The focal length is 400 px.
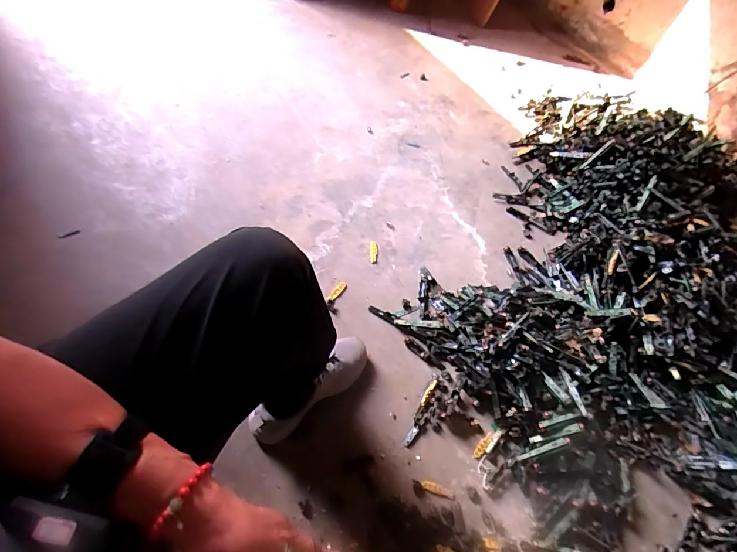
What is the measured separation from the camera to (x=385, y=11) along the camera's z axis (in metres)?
1.391

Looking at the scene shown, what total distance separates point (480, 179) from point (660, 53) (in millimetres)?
658

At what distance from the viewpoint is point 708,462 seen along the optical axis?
0.744 metres

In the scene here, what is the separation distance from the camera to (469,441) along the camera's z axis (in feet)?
2.550

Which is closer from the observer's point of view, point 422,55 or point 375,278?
point 375,278

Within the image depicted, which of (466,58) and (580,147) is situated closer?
(580,147)

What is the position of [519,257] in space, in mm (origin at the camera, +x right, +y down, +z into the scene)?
(371, -46, 987)

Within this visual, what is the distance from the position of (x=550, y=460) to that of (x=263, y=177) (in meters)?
0.914

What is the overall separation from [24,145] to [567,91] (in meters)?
1.550

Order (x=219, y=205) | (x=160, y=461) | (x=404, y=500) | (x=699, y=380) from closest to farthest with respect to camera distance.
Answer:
(x=160, y=461) → (x=404, y=500) → (x=699, y=380) → (x=219, y=205)

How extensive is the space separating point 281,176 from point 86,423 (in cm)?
85.3

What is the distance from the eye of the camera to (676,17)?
1080mm

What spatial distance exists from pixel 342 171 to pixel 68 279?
711 millimetres

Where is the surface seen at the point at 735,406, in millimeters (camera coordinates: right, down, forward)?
(717, 256, 784)

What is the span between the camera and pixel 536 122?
117.0cm

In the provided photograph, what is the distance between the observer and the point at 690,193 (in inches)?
35.40

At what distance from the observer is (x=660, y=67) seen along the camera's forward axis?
118.0cm

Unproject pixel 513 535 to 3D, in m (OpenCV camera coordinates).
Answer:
(0.253, 0.453, 0.699)

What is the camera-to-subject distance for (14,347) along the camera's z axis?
1.024 ft

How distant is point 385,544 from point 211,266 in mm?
594

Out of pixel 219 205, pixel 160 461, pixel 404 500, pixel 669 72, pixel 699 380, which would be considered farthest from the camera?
pixel 669 72

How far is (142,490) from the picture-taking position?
0.989 feet

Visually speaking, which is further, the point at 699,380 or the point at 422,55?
the point at 422,55
